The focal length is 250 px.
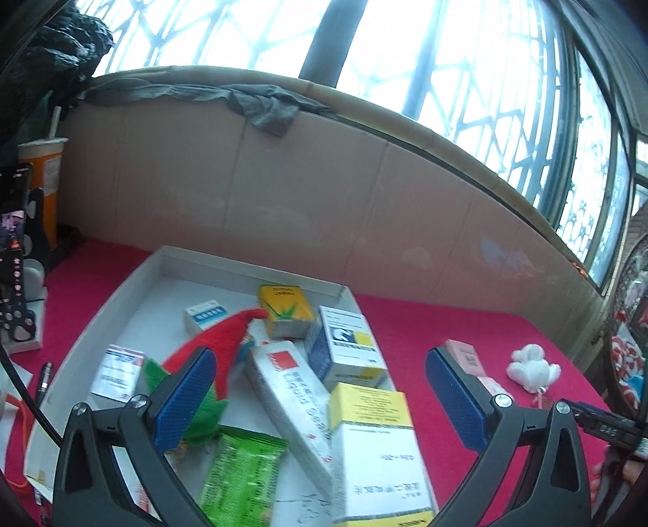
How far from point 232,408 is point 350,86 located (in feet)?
2.026

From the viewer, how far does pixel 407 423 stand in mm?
145

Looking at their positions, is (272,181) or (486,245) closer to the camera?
(272,181)

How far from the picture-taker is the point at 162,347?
0.190 meters

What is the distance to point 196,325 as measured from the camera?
0.656ft

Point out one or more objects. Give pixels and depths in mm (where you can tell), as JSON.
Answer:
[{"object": "yellow box", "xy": [285, 308], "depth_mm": 263}, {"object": "grey rag", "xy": [267, 109], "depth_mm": 254}, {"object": "straw", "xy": [54, 123]}, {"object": "red square", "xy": [285, 360], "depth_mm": 195}, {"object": "blue-and-white box", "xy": [204, 314], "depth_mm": 213}, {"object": "pen", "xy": [44, 381]}]

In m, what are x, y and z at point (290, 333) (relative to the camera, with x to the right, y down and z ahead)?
(-0.032, 0.060, 0.253)

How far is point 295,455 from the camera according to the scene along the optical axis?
14.5 centimetres

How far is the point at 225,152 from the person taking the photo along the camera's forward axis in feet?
0.922

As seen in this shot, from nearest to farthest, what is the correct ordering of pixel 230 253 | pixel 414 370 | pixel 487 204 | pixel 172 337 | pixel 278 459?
1. pixel 278 459
2. pixel 172 337
3. pixel 414 370
4. pixel 230 253
5. pixel 487 204

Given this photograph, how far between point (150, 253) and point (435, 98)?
0.739 metres

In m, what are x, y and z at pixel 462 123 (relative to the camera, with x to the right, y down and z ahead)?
(0.396, -0.425, 0.520)

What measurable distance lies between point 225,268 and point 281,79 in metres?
0.271

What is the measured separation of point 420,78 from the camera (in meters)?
0.401

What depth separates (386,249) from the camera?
39.2 cm

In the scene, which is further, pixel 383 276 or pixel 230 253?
pixel 383 276

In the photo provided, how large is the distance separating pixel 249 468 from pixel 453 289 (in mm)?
480

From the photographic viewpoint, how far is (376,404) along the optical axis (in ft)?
0.503
